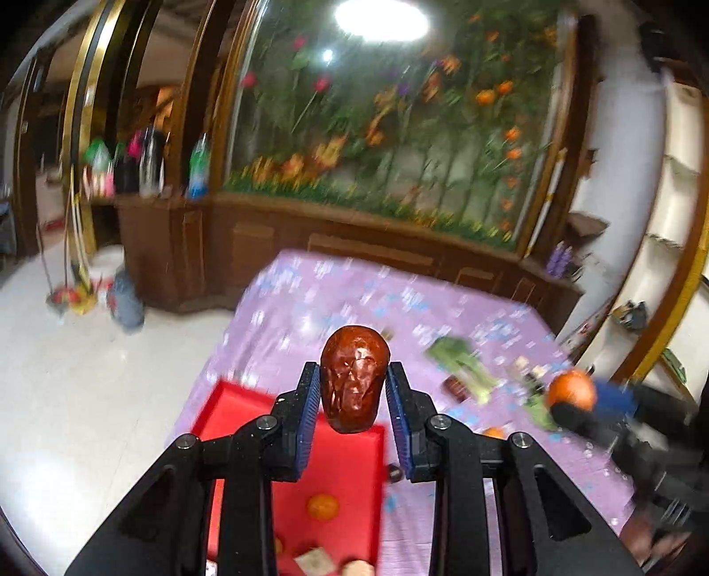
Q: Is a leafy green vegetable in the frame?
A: Yes
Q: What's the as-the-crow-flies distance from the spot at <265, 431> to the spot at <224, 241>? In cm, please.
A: 151.8 centimetres
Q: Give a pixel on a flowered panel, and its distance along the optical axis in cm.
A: <399, 124>, 114.5 centimetres
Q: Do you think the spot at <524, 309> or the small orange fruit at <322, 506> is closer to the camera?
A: The small orange fruit at <322, 506>
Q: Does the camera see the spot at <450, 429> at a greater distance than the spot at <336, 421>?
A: No
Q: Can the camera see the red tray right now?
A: Yes
